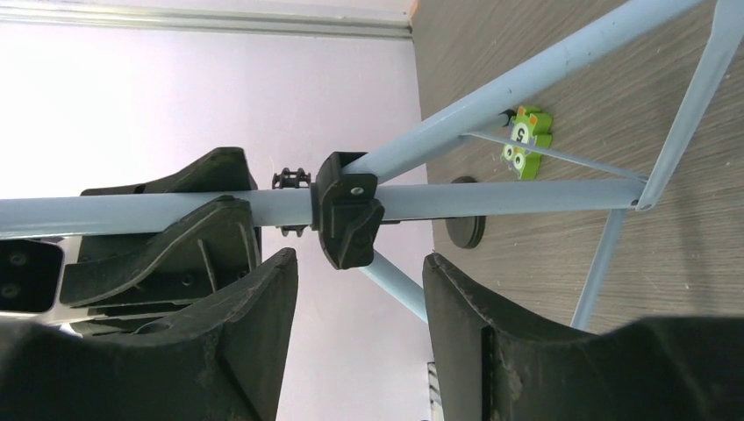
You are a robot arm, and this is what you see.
> Sideways adjustment for the black clamp at 347,208? Measure in mm. Digits only. Positive means right.
-6
> How far in the gripper's pointing direction does the black clamp at 347,208 lie beyond the fingertips? Measure in mm. Digits only.
37
